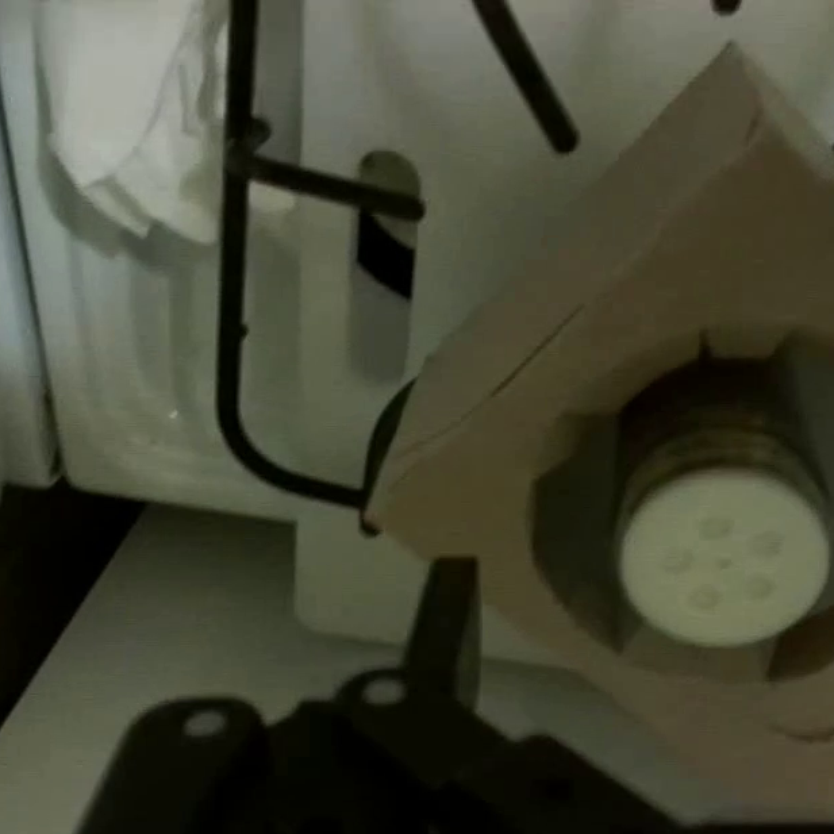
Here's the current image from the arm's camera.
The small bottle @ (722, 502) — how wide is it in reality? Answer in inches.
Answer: 1.5
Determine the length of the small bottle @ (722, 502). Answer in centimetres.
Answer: 5.5
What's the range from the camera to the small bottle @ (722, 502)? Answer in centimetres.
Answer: 17.6
